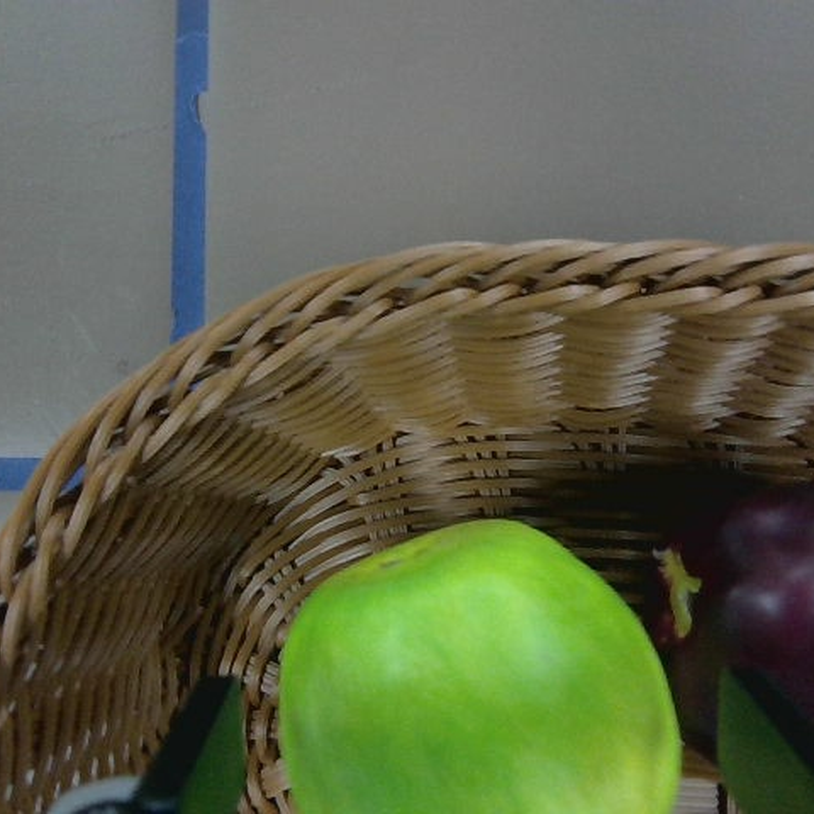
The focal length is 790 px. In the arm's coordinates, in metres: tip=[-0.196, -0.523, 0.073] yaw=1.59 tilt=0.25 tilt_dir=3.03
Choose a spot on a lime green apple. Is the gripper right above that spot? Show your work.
Lime green apple: pixel (475, 679)
Spot straight below the gripper: (475, 693)
Error right in the image ~ -0.001 m
Error up in the image ~ 0.005 m
Image right, in the arm's axes = (cos(yaw), sin(yaw)) = (cos(1.59), sin(1.59)) = (-0.019, 1.000)
Image up, in the arm's axes = (-sin(yaw), cos(yaw)) = (-1.000, -0.019)
Move = error right * image right + error up * image up = -0.001 * (-0.019, 1.000) + 0.005 * (-1.000, -0.019) = (-0.005, -0.001) m
Target = tip + move = (-0.196, -0.523) + (-0.005, -0.001) = (-0.201, -0.524) m
Length of the move = sqrt((-0.005)**2 + (-0.001)**2) = 0.005 m
Lined up (within 0.02 m)? 0.005 < 0.02, so yes
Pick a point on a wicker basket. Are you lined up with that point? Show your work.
Wicker basket: pixel (550, 338)
Spot straight below the gripper: (475, 693)
Error right in the image ~ 0.020 m
Error up in the image ~ 0.076 m
Image right, in the arm's axes = (cos(yaw), sin(yaw)) = (cos(1.59), sin(1.59)) = (-0.019, 1.000)
Image up, in the arm's axes = (-sin(yaw), cos(yaw)) = (-1.000, -0.019)
Move = error right * image right + error up * image up = 0.020 * (-0.019, 1.000) + 0.076 * (-1.000, -0.019) = (-0.076, 0.019) m
Target = tip + move = (-0.196, -0.523) + (-0.076, 0.019) = (-0.272, -0.504) m
Length of the move = sqrt((-0.076)**2 + 0.019**2) = 0.078 m
Lined up (within 0.02 m)? 0.078 >= 0.02, so no
